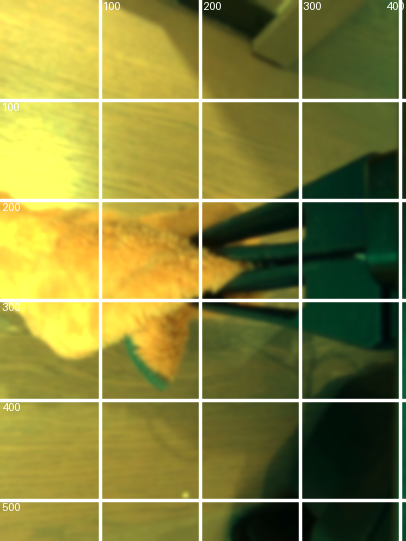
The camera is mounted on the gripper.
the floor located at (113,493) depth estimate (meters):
0.397
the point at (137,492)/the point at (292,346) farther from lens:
point at (292,346)
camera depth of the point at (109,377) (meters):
0.396
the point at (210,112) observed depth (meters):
0.459
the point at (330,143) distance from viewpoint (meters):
0.545
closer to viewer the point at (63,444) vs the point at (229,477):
point at (63,444)
